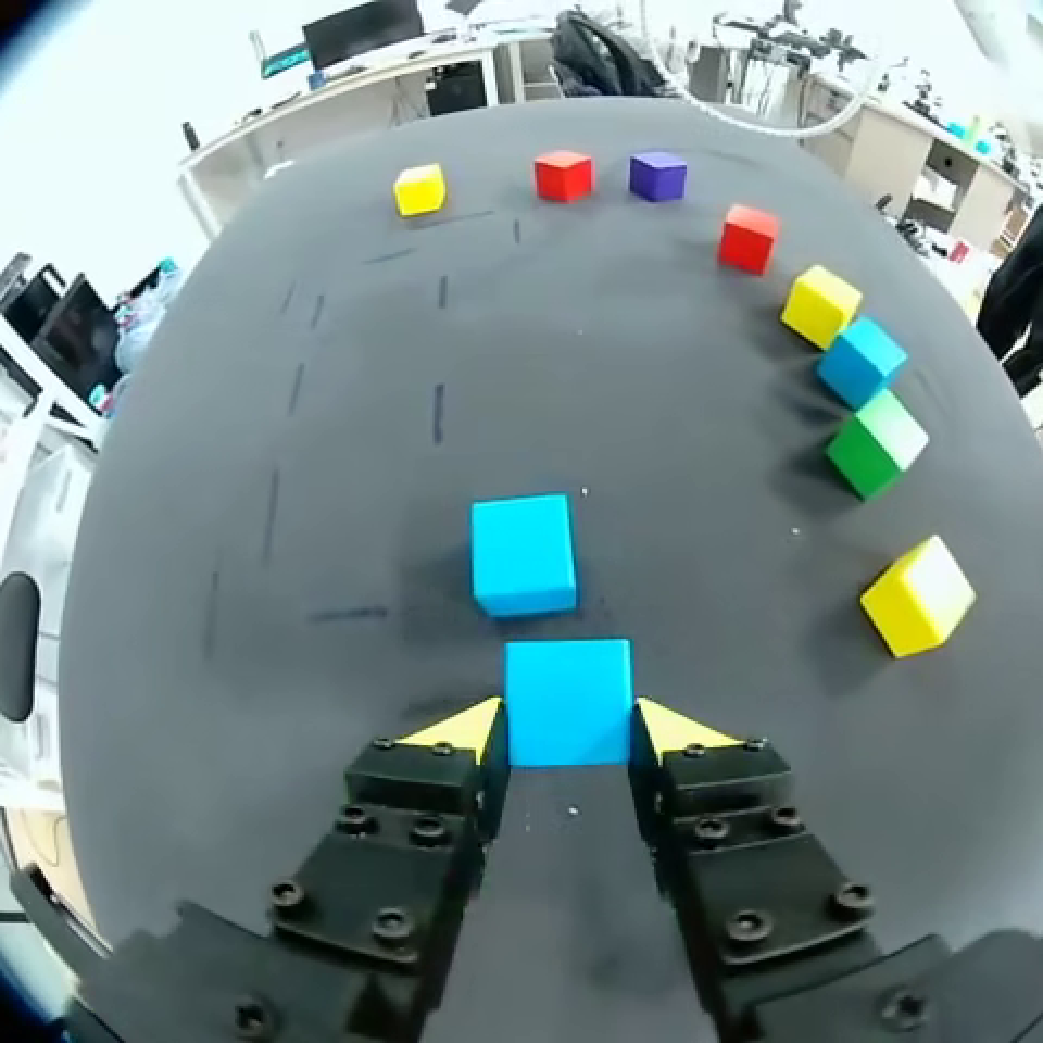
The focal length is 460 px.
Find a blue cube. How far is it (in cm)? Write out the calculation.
Position in the image: (570, 689)
Edge pixels: (507, 705), (633, 701)
Size in pixels = √((633 − 507)² + (705 − 701)²) = 126 px
Physical size ≈ 2.9 cm
Distance from the camera = focal length × physical size / size in pixels = 460 × 2.9 / 126 = 10.6 cm
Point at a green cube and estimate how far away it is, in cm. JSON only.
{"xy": [883, 440], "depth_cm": 14.5}
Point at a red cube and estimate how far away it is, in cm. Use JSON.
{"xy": [752, 229], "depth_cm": 20.1}
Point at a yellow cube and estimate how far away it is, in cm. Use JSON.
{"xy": [824, 303], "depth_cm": 18.0}
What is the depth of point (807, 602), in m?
0.152
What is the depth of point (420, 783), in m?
0.065
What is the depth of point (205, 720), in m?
0.139
